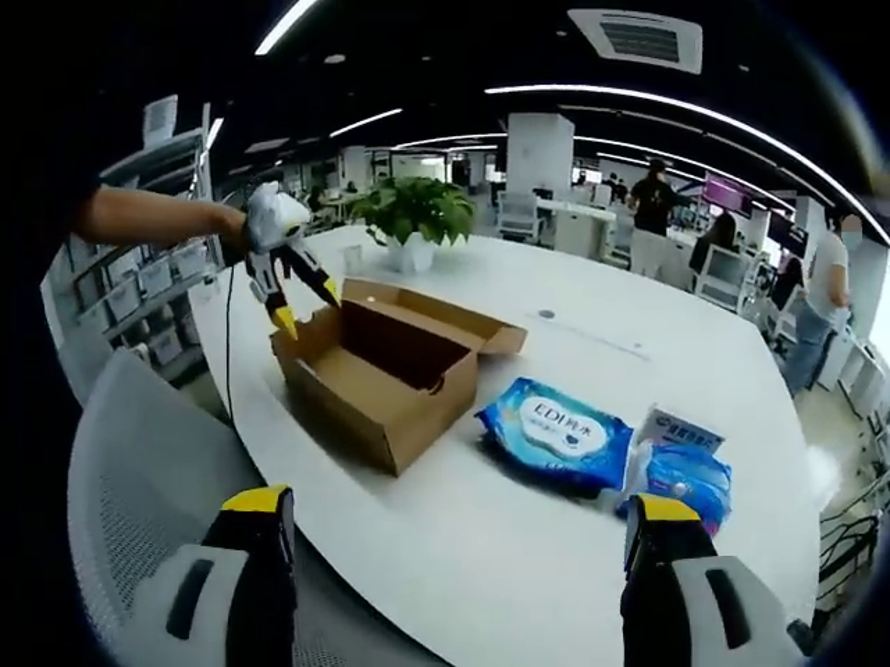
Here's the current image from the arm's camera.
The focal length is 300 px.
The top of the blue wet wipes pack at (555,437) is four centimetres above the table.
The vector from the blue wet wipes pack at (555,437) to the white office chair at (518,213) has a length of three hundred thirty-eight centimetres.
